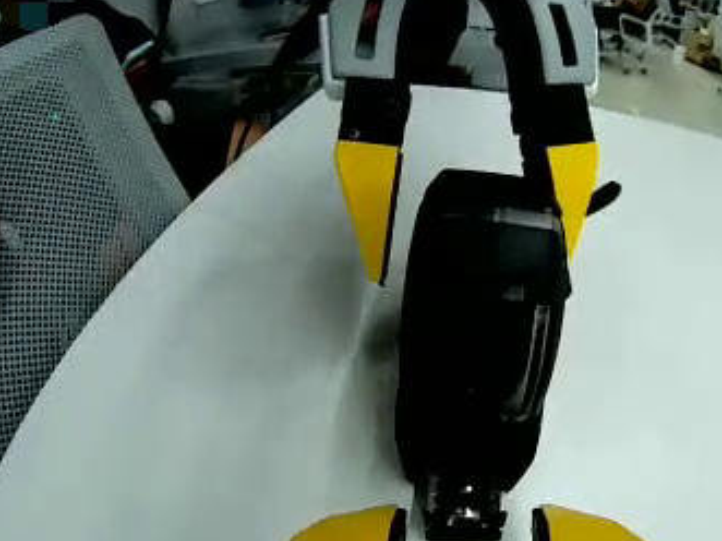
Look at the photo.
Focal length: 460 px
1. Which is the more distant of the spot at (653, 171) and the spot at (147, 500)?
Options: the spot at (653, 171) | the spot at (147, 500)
the spot at (653, 171)
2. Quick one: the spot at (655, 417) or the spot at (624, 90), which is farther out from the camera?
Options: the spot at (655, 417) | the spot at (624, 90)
the spot at (624, 90)
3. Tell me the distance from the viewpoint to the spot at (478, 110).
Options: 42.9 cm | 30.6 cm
42.9 cm
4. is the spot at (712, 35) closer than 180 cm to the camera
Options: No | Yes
No
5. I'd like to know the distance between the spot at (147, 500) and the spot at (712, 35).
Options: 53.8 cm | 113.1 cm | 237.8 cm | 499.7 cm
499.7 cm
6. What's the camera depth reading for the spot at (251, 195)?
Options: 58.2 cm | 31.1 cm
31.1 cm
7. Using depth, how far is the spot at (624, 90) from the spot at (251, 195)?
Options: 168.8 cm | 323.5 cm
323.5 cm
